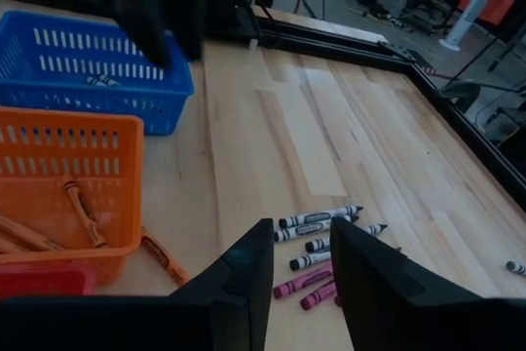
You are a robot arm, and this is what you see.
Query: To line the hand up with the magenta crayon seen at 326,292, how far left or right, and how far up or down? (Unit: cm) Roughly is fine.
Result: right 3 cm and down 11 cm
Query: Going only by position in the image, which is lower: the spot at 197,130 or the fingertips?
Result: the fingertips
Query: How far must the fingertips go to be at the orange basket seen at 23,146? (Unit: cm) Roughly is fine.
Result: 22 cm
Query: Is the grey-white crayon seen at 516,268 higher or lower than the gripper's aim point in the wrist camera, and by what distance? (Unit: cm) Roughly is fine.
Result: down 14 cm
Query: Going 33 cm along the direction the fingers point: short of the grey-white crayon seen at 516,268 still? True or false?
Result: false
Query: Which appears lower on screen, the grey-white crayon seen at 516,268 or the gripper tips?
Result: the grey-white crayon seen at 516,268
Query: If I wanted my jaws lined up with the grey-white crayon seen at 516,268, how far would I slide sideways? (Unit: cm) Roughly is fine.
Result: right 23 cm
